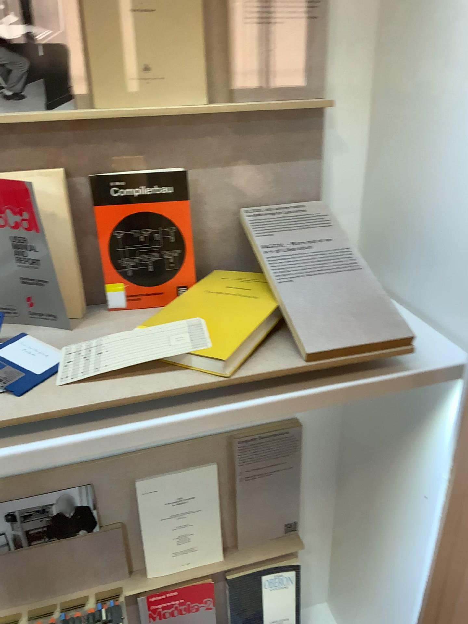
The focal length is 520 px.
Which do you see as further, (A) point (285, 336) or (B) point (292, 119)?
(B) point (292, 119)

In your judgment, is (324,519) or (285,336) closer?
(285,336)

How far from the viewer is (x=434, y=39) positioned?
700 mm

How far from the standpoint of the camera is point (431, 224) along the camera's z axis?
751 millimetres

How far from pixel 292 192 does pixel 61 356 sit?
1.50ft

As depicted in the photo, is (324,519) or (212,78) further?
(324,519)

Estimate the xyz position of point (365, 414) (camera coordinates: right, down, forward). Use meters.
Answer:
(0.26, 0.22, 1.03)

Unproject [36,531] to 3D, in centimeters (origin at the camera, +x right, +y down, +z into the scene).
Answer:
(-39, 45, 102)

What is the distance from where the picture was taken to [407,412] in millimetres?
890

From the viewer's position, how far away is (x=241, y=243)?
87cm

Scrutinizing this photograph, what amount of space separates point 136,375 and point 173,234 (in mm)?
252

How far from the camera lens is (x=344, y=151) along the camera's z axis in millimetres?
897

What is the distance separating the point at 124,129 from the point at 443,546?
810 mm

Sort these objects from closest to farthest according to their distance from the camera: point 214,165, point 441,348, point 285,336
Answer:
1. point 285,336
2. point 441,348
3. point 214,165

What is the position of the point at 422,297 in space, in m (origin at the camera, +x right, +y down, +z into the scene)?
(0.29, -0.01, 0.80)

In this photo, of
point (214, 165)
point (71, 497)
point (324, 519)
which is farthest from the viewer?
point (324, 519)

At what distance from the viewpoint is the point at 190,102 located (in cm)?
74

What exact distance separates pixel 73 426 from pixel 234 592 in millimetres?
807

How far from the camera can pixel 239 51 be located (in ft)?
2.48

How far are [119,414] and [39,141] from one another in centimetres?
40

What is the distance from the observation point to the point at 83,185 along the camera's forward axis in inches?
29.8

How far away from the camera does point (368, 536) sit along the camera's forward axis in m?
1.10

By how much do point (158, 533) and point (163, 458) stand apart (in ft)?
0.59
